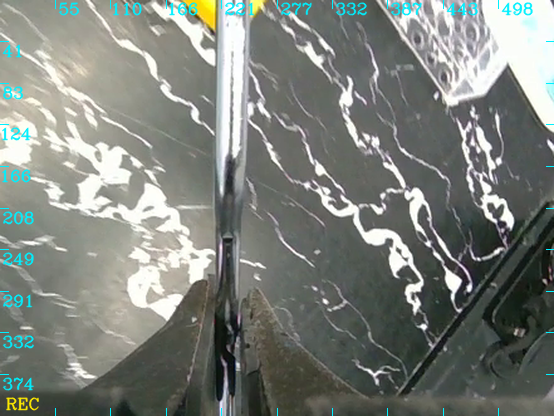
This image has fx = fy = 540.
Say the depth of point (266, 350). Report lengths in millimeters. 92
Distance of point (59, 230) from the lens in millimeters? 302
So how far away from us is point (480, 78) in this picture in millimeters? 455
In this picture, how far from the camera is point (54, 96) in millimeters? 301
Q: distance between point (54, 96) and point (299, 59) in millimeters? 166
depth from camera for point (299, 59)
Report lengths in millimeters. 379
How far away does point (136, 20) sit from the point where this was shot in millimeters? 324
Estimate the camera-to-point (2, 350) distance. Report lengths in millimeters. 287
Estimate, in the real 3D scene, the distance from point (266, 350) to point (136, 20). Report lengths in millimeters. 281
